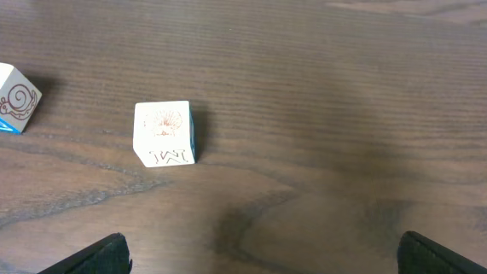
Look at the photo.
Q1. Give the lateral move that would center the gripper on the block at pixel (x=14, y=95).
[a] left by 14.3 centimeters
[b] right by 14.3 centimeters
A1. [a]

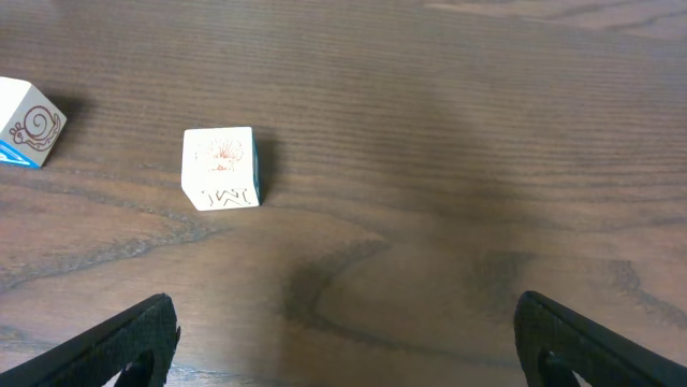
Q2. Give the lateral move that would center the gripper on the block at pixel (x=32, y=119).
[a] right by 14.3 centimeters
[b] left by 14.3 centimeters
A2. [b]

